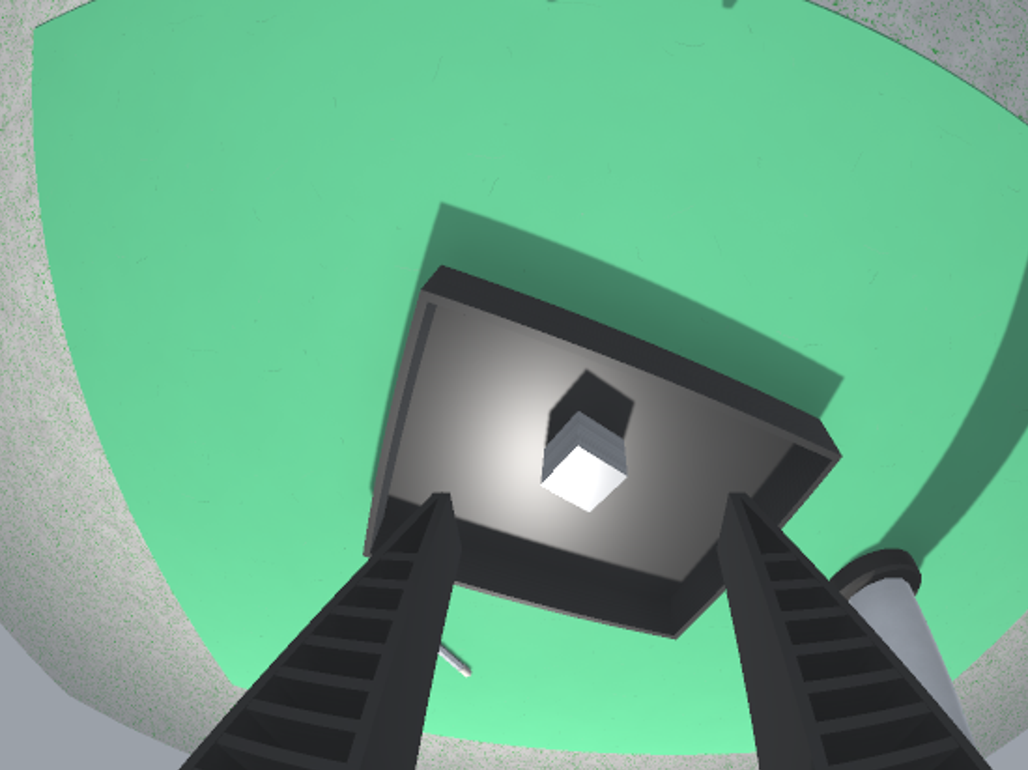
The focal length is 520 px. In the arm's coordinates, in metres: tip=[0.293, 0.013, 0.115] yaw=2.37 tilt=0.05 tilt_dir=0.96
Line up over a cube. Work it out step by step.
Cube: pixel (584, 462)
Spot straight below the gripper: (586, 288)
Gap right in the image ≈ -0.002 m
Gap up in the image ≈ -0.078 m
Image right, in the arm's axes = (cos(yaw), sin(yaw)) = (cos(2.37), sin(2.37)) = (-0.717, 0.697)
Image up, in the arm's axes = (-sin(yaw), cos(yaw)) = (-0.697, -0.717)
Move = gap right * image right + gap up * image up = -0.002 * (-0.717, 0.697) + (-0.078) * (-0.697, -0.717) = (0.056, 0.055) m
Goal = tip + move = (0.293, 0.013) + (0.056, 0.055) = (0.349, 0.068) m
Distance to move = sqrt(0.056^2 + 0.055^2) = 0.078 m
Lined up before moving (within 0.02 m)? 0.078 >= 0.02, so no
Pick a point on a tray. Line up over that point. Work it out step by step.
Tray: pixel (526, 400)
Spot straight below the gripper: (586, 288)
Gap right in the image ≈ -0.033 m
Gap up in the image ≈ -0.062 m
Image right, in the arm's axes = (cos(yaw), sin(yaw)) = (cos(2.37), sin(2.37)) = (-0.717, 0.697)
Image up, in the arm's axes = (-sin(yaw), cos(yaw)) = (-0.697, -0.717)
Move = gap right * image right + gap up * image up = -0.033 * (-0.717, 0.697) + (-0.062) * (-0.697, -0.717) = (0.067, 0.021) m
Goal = tip + move = (0.293, 0.013) + (0.067, 0.021) = (0.360, 0.034) m
Distance to move = sqrt(0.067^2 + 0.021^2) = 0.070 m
Lined up before moving (within 0.02 m)? 0.070 >= 0.02, so no
